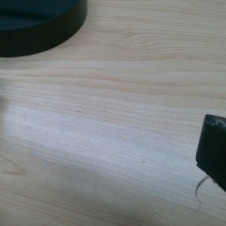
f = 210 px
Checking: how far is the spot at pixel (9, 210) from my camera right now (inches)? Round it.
~5 in
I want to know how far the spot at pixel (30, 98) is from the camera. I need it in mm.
~159 mm
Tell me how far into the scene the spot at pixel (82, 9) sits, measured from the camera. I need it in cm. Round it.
~20 cm
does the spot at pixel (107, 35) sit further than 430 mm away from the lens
No
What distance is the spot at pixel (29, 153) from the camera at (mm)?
~135 mm
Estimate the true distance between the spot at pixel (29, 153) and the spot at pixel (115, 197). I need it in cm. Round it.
~6 cm
